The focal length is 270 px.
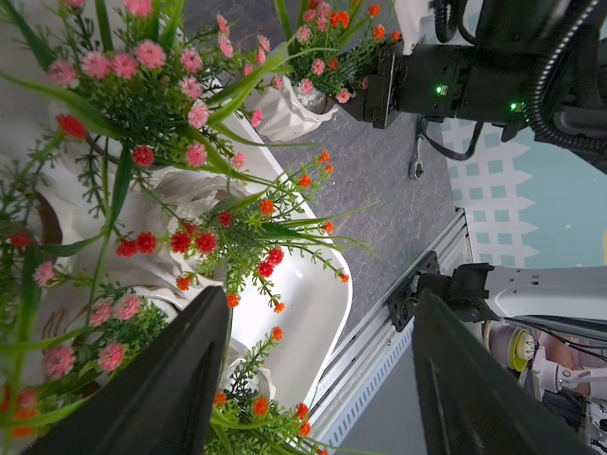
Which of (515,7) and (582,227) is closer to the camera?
(515,7)

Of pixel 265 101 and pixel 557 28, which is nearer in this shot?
pixel 557 28

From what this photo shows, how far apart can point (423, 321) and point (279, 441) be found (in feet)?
0.487

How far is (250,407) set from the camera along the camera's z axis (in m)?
0.180

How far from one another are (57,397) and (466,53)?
0.341m

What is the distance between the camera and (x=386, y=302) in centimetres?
51.3

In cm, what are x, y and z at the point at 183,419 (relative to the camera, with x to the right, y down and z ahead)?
(-3.3, 4.9, 7.4)

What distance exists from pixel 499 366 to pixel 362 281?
1.349ft

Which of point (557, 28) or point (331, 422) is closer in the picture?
point (557, 28)

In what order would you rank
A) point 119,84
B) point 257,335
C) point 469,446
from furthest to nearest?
point 257,335 > point 119,84 > point 469,446

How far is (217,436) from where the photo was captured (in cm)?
15.7

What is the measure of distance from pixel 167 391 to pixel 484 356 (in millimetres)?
75

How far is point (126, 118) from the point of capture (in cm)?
12.5

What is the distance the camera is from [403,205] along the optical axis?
59.4 cm

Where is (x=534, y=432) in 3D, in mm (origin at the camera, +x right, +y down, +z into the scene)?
(43, 35, 51)

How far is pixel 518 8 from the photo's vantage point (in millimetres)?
188

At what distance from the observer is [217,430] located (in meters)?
0.158

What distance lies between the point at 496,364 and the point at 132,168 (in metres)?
0.158

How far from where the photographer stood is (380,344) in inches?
19.44

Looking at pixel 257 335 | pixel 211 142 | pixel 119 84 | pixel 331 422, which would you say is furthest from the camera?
pixel 331 422

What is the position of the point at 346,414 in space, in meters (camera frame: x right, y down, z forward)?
(0.066, 0.268, 0.420)

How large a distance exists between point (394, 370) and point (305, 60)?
503 millimetres

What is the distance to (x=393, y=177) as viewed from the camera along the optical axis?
1.903ft
